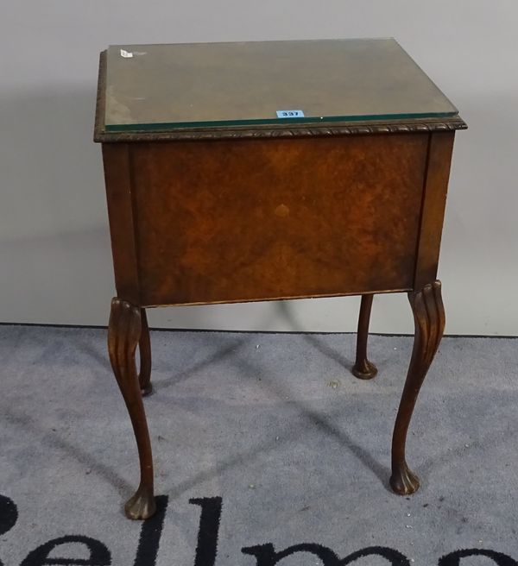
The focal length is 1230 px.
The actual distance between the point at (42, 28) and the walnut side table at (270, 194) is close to 0.61 metres.
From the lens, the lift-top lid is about 1.60 metres away.
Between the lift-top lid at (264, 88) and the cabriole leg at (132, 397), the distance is 0.47 metres.
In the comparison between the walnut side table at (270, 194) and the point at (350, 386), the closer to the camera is the walnut side table at (270, 194).
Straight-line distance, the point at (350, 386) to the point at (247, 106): 0.71 metres.
